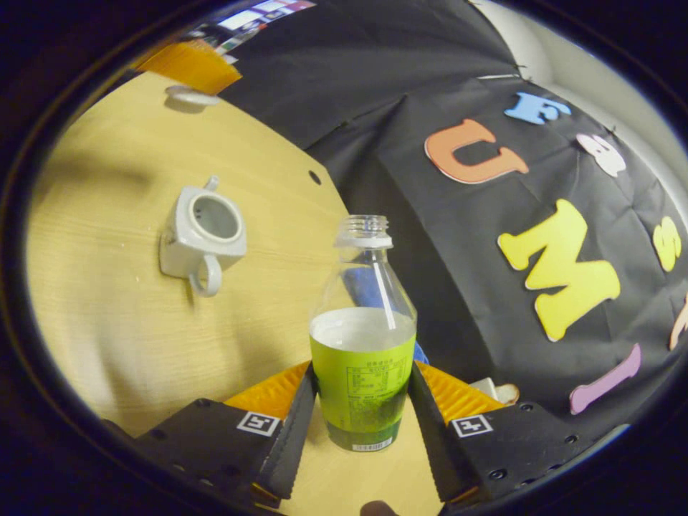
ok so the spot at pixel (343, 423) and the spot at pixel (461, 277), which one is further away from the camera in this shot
the spot at pixel (461, 277)

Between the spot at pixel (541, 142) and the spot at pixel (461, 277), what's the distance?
about 28.1 inches

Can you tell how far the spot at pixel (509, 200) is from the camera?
about 21.1 inches

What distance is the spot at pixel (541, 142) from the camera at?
about 20.4 inches

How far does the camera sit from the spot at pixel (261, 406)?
about 3.1 inches

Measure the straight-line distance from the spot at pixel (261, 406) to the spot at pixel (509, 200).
about 29.6 inches

